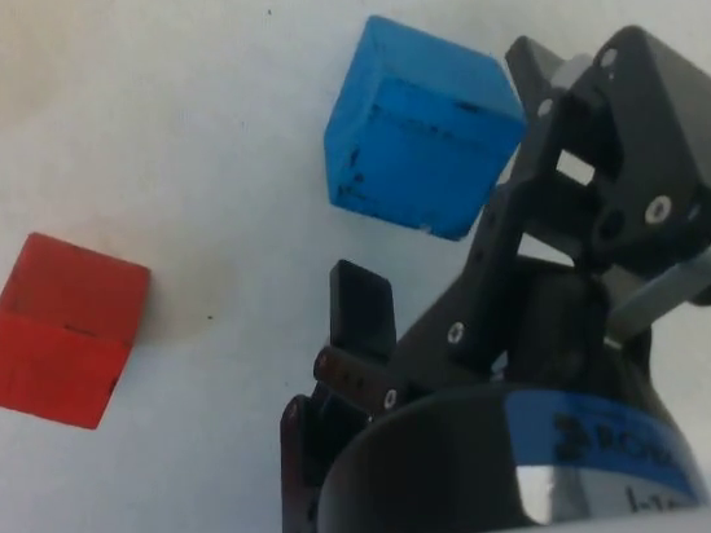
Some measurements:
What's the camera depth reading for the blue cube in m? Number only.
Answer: 0.244
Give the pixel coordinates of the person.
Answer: Not in frame.
